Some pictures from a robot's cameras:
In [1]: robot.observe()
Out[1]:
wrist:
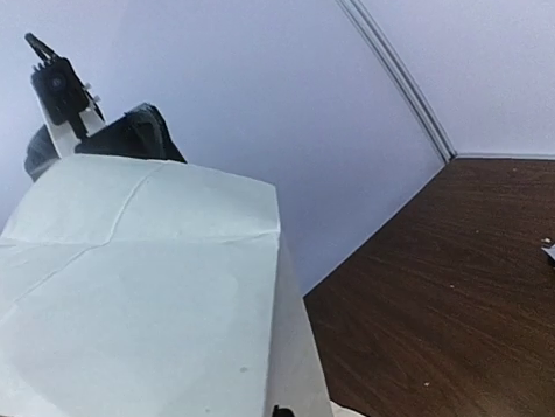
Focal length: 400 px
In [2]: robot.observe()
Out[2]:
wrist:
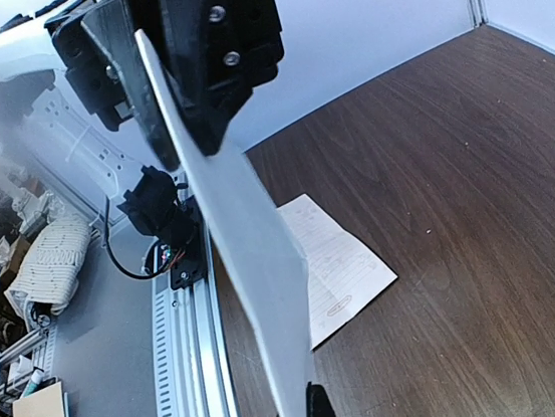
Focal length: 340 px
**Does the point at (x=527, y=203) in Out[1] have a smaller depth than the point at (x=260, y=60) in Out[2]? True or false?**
False

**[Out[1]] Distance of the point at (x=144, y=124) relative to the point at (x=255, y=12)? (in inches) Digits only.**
22.2

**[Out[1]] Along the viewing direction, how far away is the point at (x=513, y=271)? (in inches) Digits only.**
16.8

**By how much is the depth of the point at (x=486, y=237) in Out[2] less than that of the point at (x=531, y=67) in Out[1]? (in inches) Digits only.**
6.8

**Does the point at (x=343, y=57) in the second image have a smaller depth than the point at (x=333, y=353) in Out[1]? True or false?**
False

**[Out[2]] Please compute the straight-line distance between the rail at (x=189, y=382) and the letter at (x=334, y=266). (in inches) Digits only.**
9.5

